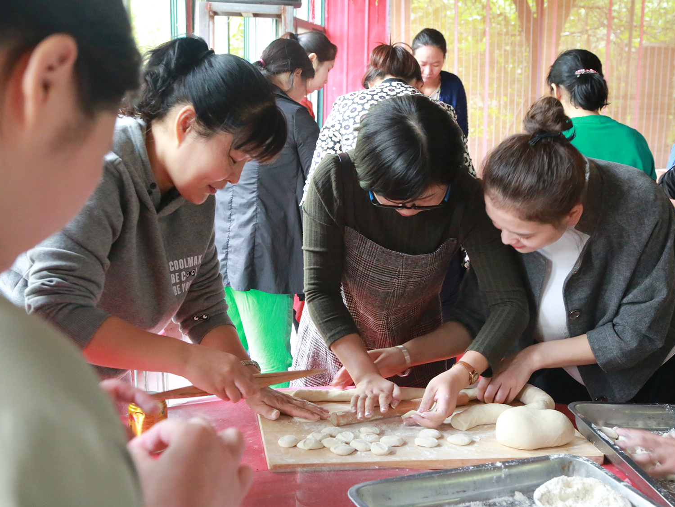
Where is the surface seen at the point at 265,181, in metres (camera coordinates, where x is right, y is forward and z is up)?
(-0.35, 3.08, 0.35)

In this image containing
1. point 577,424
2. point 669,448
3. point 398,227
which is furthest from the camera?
point 398,227

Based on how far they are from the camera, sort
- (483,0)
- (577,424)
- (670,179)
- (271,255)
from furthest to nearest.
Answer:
(483,0), (271,255), (670,179), (577,424)

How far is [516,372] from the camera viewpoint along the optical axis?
167 cm

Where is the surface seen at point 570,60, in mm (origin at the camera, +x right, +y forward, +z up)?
(1016, 2685, 840)

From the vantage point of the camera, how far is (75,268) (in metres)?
1.22

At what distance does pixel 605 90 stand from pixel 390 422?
187cm

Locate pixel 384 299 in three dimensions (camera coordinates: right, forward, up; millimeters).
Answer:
(144, 1875, -139)

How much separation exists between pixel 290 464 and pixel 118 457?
1038 mm

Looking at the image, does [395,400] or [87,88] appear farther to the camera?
[395,400]

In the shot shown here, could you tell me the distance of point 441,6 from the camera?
6.48 meters

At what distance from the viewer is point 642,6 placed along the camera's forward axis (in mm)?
6427

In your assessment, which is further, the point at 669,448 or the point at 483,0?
the point at 483,0

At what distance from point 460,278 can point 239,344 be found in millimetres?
1132

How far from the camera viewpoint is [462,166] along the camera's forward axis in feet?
5.63

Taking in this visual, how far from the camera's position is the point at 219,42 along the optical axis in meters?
3.50

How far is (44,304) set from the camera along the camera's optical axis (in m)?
1.21

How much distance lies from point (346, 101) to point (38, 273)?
1640 millimetres

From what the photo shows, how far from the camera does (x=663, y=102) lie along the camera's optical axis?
21.8ft

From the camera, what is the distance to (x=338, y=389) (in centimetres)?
171

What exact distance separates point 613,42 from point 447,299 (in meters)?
5.38

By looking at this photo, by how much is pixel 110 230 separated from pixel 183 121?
277 mm

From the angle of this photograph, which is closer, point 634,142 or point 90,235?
point 90,235
